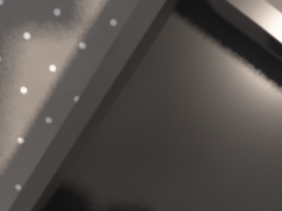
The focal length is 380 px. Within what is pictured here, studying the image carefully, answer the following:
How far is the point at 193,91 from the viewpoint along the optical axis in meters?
0.205

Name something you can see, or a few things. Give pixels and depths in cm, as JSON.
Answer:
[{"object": "bin", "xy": [252, 202], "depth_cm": 21.4}]

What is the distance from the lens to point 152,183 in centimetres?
21.9

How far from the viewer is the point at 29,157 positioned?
0.227 metres

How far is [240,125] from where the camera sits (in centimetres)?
20.6
